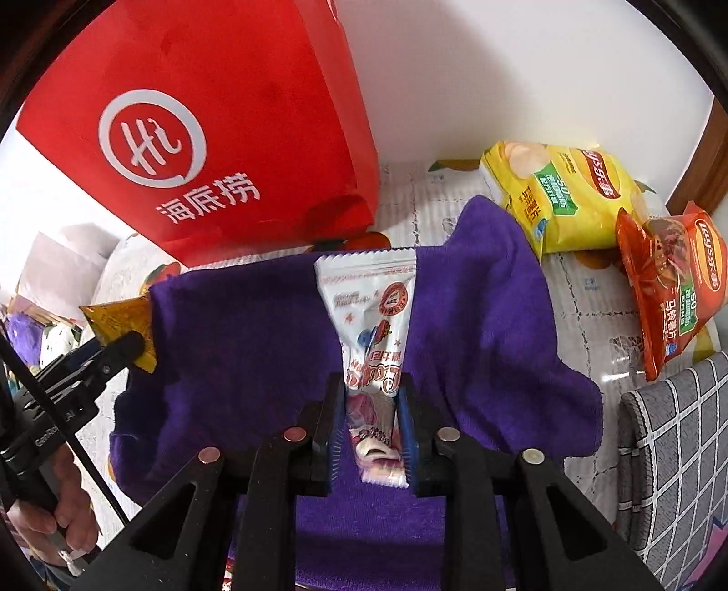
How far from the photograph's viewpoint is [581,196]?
157 mm

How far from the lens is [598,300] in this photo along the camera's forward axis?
17.0cm

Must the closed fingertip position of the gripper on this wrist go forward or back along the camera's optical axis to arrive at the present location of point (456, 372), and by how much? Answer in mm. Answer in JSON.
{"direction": "forward", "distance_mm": 35}

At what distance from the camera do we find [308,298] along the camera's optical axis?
0.20 m

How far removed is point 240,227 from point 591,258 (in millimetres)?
299

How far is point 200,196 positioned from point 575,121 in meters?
0.36

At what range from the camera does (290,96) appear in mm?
103

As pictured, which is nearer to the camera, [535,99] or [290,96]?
[290,96]

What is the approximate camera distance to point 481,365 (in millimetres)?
159

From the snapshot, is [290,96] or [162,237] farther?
[162,237]

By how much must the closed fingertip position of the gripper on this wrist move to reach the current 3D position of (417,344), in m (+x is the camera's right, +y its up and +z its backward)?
(0.029, 0.015, -0.050)

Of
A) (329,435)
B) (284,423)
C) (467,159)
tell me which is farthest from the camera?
(467,159)

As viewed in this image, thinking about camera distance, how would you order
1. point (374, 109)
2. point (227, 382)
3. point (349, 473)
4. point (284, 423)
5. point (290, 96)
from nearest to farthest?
point (290, 96) < point (349, 473) < point (284, 423) < point (227, 382) < point (374, 109)

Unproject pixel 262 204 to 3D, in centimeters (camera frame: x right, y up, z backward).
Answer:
(-7.6, 7.5, -17.7)

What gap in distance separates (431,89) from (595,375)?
0.27 m

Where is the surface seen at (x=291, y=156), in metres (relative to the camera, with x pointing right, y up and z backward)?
(-0.046, 0.090, -0.140)

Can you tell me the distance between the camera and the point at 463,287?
0.565 feet

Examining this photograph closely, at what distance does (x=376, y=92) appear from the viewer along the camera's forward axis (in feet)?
0.65

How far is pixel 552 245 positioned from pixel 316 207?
0.569 feet

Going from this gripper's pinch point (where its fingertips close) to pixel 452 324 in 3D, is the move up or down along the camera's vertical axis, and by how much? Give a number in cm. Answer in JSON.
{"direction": "up", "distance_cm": 2.7}

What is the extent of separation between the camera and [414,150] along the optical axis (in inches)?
10.04

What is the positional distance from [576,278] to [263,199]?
247mm

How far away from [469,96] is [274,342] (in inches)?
10.86

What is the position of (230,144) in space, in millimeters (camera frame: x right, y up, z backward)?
(-79, 94, -124)

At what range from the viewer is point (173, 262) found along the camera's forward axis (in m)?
0.28

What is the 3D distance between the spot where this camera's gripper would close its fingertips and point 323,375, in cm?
6.3

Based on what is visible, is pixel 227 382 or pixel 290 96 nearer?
pixel 290 96
